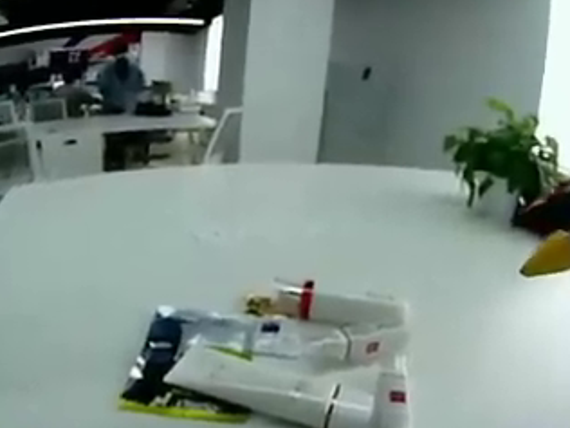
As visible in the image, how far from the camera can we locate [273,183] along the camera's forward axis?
1076mm

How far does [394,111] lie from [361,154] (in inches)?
22.35

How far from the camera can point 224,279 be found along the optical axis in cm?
52.7

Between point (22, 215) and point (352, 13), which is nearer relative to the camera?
point (22, 215)

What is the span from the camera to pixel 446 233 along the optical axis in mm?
826

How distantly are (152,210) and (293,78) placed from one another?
2483mm

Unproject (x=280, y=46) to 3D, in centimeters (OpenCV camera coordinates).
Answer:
(-2.6, -133.7, 282.6)

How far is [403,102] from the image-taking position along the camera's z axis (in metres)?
3.158

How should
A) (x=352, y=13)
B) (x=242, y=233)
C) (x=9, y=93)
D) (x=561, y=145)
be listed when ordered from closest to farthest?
(x=242, y=233)
(x=561, y=145)
(x=352, y=13)
(x=9, y=93)

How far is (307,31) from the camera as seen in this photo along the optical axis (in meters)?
2.877

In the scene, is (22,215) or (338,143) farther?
(338,143)

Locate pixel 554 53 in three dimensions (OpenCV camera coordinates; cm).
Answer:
(180.6, -119.8, 196.5)

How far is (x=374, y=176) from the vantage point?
1322 millimetres

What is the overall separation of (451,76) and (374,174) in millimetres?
1931

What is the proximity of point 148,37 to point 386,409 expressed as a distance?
20.614 ft

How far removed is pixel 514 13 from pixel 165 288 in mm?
2940

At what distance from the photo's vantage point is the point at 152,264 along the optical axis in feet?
1.809

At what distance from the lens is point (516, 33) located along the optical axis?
2.167m

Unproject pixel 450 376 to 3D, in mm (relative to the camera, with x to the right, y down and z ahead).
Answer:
(186, 172, 367)

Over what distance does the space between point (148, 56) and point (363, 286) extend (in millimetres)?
5953

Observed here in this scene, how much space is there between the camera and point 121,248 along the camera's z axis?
59.8 cm

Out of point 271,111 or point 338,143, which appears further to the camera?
point 338,143

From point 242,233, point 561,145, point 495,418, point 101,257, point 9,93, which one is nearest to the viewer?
point 495,418
